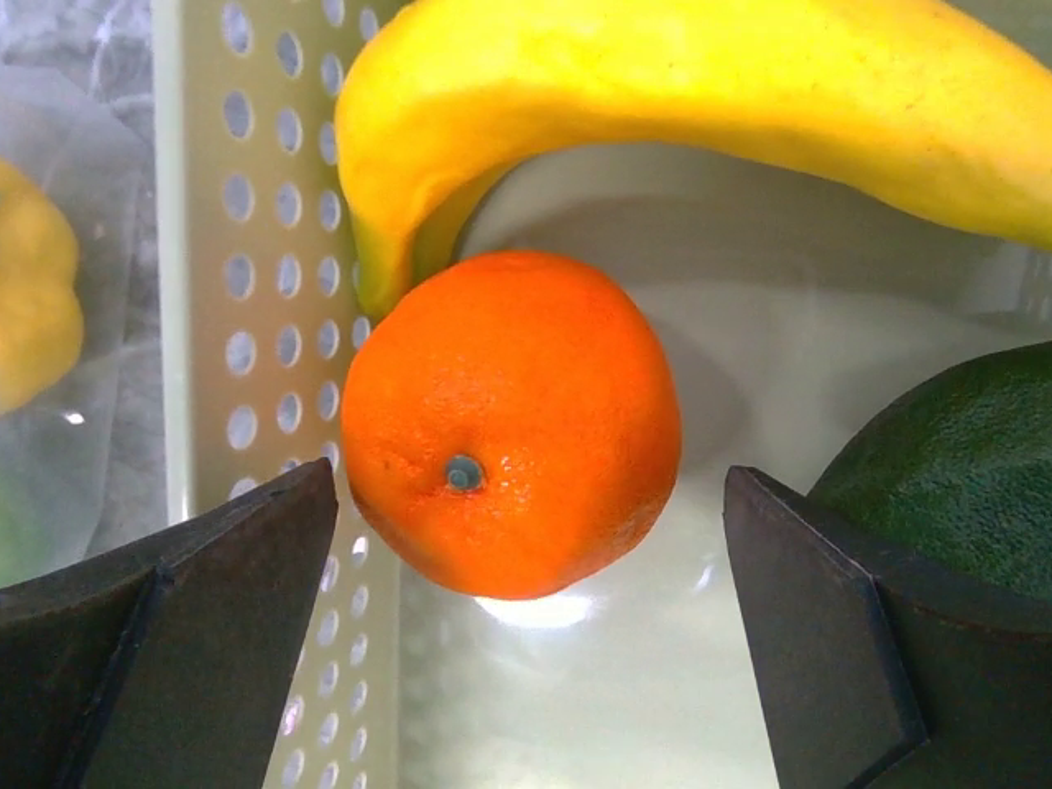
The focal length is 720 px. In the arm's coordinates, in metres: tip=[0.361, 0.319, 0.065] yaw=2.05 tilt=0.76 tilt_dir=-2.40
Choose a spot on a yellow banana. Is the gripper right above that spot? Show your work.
Yellow banana: pixel (870, 94)
Where the gripper would land: (529, 480)
Error right in the picture ≈ 0.060 m
Error up in the picture ≈ 0.069 m
Picture right, in the arm's axes = (cos(yaw), sin(yaw)) = (cos(2.05), sin(2.05)) = (-0.461, 0.887)
Picture up, in the arm's axes = (-sin(yaw), cos(yaw)) = (-0.887, -0.461)
Move = error right × picture right + error up × picture up = 0.060 × (-0.461, 0.887) + 0.069 × (-0.887, -0.461) = (-0.089, 0.021) m
New position = tip + move = (0.361, 0.319) + (-0.089, 0.021) = (0.272, 0.340) m
Length of the move = √((-0.089)² + 0.021²) = 0.091 m
Lined up (within 0.02 m)? 0.091 ≥ 0.02, so no
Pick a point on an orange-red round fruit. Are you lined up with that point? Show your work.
Orange-red round fruit: pixel (512, 406)
Where the gripper would land: (529, 480)
Error right in the picture ≈ 0.002 m
Error up in the picture ≈ 0.018 m
Picture right, in the arm's axes = (cos(yaw), sin(yaw)) = (cos(2.05), sin(2.05)) = (-0.461, 0.887)
Picture up, in the arm's axes = (-sin(yaw), cos(yaw)) = (-0.887, -0.461)
Move = error right × picture right + error up × picture up = 0.002 × (-0.461, 0.887) + 0.018 × (-0.887, -0.461) = (-0.017, -0.007) m
New position = tip + move = (0.361, 0.319) + (-0.017, -0.007) = (0.344, 0.312) m
Length of the move = √((-0.017)² + (-0.007)²) = 0.018 m
Lined up (within 0.02 m)? 0.018 < 0.02, so yes
